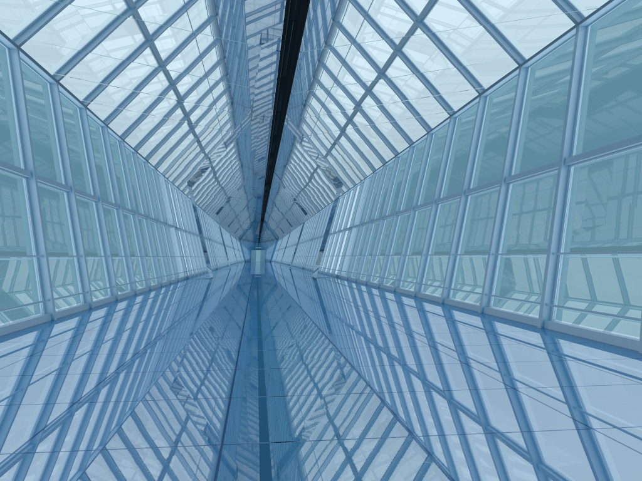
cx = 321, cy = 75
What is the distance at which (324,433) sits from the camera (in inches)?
113

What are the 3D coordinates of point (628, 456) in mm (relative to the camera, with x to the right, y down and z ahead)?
(1460, 1814, 2521)

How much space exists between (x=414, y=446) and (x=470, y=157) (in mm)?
9627

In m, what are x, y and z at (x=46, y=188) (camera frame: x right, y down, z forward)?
(-13.84, 5.72, 26.73)

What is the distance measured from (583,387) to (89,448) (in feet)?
10.9

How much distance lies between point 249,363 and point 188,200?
21.0 meters

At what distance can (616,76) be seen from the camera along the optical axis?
43983mm

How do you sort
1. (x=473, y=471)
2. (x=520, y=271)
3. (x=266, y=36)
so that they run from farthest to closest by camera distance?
(x=520, y=271)
(x=266, y=36)
(x=473, y=471)

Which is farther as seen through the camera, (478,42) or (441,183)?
(441,183)

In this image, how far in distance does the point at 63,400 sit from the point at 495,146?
1341 inches

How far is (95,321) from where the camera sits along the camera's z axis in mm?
7954

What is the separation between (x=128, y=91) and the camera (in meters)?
10.9

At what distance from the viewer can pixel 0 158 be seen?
1176 inches

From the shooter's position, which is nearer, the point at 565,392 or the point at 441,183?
the point at 565,392

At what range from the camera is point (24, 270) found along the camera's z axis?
80.9 feet

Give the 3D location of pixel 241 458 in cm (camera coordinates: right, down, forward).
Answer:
(-38, 182, 252)

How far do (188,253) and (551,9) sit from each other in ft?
68.5

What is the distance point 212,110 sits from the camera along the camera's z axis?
11.1 m

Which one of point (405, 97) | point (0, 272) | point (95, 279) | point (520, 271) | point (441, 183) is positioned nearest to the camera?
point (405, 97)

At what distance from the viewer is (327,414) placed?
3.21 metres

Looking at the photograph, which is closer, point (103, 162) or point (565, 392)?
point (565, 392)

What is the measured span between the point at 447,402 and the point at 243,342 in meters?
3.13

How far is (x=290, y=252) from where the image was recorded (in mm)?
60802
